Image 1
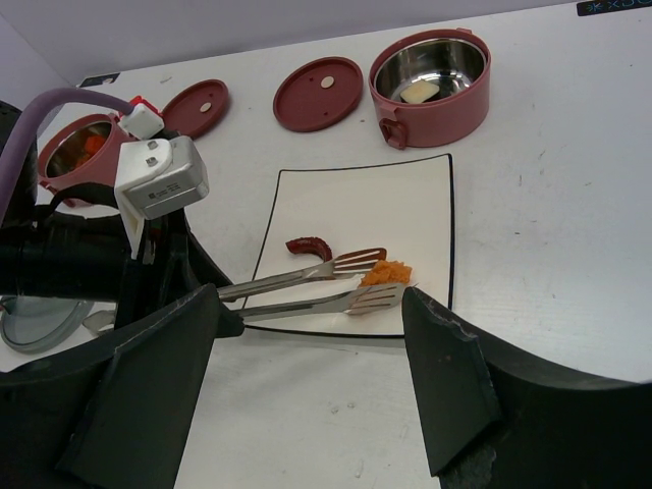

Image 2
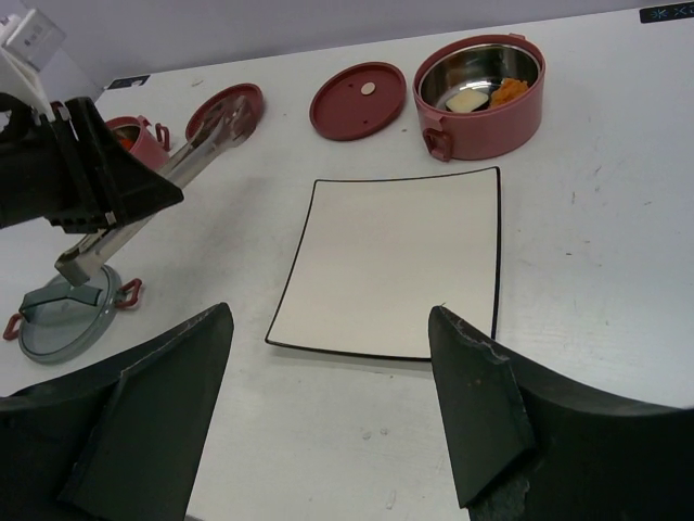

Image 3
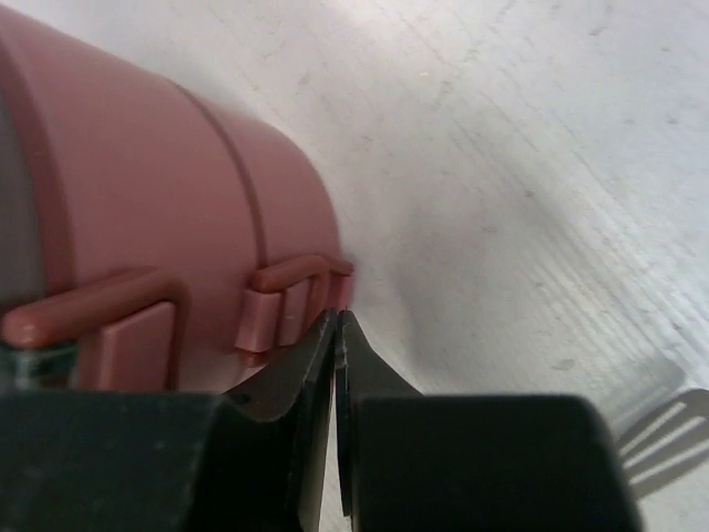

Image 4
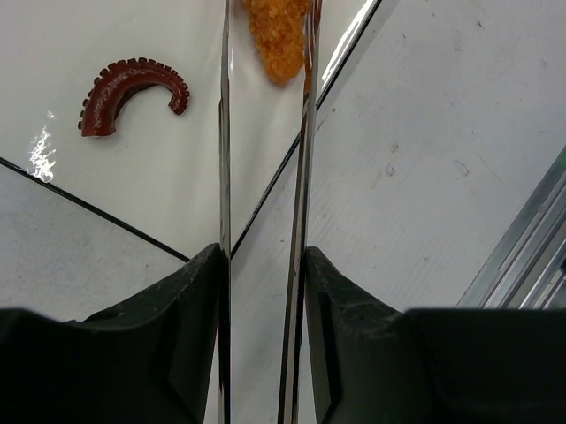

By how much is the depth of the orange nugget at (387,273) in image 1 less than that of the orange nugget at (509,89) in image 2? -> 105 mm
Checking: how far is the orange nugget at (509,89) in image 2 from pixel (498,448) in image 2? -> 488 mm
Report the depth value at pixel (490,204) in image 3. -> 176 mm
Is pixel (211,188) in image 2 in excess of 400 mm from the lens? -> yes
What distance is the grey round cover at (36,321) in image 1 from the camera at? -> 524 mm
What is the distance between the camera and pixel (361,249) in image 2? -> 459 mm
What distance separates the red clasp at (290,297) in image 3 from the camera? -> 141 mm
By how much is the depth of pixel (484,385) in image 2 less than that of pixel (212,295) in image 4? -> 34 mm
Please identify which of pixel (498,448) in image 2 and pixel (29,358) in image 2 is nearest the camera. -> pixel (498,448) in image 2
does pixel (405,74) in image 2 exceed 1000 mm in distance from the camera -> no
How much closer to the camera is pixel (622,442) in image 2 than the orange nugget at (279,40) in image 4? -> 141 mm
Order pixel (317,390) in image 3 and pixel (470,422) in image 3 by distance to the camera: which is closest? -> pixel (470,422) in image 3
